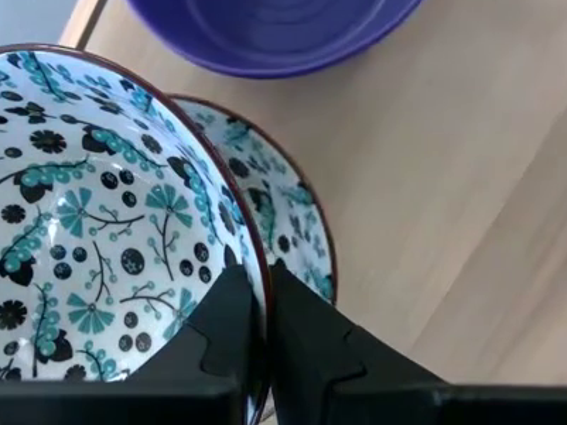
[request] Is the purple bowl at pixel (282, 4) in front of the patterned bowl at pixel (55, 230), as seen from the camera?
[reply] No
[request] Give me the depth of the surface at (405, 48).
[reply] The camera is separated from the surface at (405, 48) by 0.196 metres.
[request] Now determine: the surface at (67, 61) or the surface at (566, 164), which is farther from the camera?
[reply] Of the surface at (67, 61) and the surface at (566, 164), the more remote from the camera is the surface at (566, 164).
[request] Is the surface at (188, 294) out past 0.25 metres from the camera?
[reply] No
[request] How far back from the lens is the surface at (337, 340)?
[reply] Along the camera's viewing axis, the surface at (337, 340) is 0.071 metres out.
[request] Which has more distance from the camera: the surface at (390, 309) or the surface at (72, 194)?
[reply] Of the surface at (72, 194) and the surface at (390, 309), the one with the larger depth is the surface at (390, 309).
